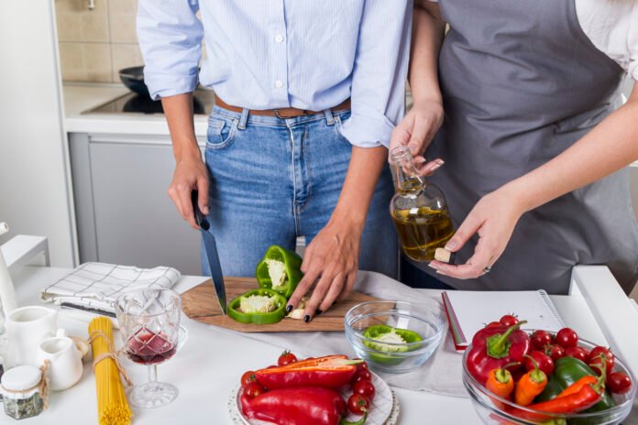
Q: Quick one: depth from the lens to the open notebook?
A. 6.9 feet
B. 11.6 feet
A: A
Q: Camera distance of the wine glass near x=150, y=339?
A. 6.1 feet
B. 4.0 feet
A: A
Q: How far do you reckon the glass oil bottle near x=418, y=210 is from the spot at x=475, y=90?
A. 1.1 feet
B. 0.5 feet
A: A
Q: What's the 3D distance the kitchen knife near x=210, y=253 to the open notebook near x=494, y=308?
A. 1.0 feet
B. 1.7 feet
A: B
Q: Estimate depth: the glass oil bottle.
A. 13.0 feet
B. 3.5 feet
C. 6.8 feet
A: C
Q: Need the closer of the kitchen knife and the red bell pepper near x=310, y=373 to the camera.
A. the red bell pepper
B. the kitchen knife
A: A
